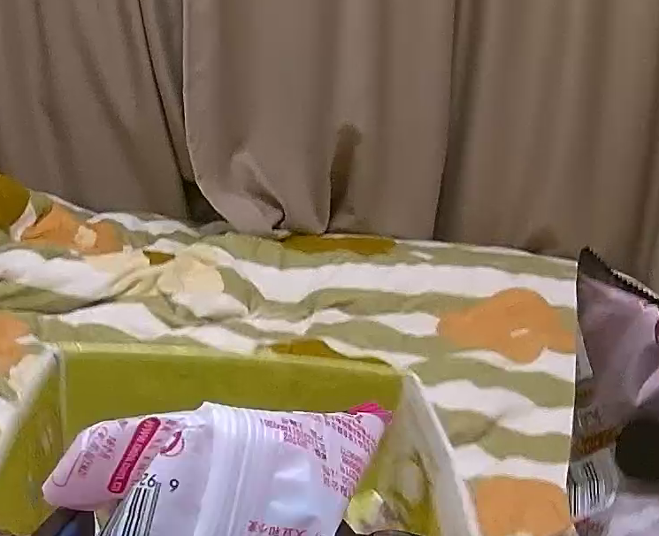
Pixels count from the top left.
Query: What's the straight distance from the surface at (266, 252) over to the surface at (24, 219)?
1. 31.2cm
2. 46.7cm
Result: 2
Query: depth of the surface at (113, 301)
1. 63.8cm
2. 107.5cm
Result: 2
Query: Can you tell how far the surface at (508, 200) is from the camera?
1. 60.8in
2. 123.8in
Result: 1
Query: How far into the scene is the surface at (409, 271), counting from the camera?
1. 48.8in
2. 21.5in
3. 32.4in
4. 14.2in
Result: 1
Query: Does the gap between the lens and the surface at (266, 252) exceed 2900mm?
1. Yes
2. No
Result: 2
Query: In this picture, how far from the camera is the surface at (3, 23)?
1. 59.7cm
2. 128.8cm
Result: 2
